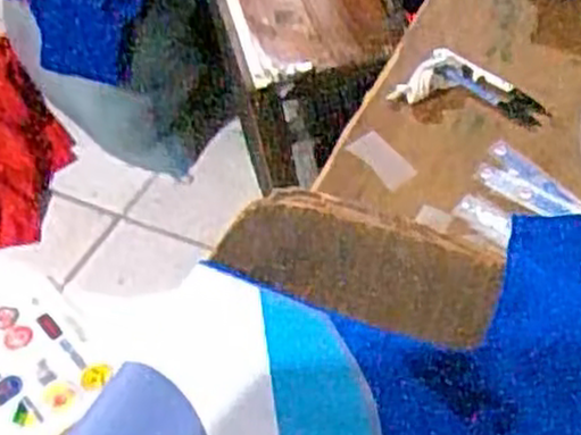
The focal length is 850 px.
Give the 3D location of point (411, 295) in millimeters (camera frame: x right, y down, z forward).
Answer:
(86, 56, 603)

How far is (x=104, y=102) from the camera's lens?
1764mm

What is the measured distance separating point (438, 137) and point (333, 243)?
0.16m

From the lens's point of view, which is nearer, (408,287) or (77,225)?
(408,287)

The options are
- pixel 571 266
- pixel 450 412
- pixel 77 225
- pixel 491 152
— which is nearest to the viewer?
pixel 450 412

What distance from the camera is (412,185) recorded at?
69.7 cm

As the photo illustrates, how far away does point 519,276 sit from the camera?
59.7cm

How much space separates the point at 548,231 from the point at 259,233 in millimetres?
220

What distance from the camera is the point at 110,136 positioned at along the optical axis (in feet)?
5.96

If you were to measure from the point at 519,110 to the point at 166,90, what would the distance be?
1.07m

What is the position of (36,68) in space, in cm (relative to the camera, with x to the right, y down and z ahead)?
(-48.3, -29.2, 175.6)

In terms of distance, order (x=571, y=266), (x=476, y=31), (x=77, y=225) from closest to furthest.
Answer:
(x=571, y=266)
(x=476, y=31)
(x=77, y=225)

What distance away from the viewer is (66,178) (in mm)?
1855

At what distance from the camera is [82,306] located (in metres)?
1.60

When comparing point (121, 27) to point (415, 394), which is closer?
point (415, 394)

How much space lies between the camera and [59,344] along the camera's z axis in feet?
5.06

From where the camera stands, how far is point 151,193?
6.037 ft

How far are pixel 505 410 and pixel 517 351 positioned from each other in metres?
0.04

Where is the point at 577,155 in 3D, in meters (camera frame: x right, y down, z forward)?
(0.237, -0.051, 0.678)

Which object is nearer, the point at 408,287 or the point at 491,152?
the point at 408,287

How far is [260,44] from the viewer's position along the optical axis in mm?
1180

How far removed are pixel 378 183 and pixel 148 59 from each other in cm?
104.8

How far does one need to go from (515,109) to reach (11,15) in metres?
1.33
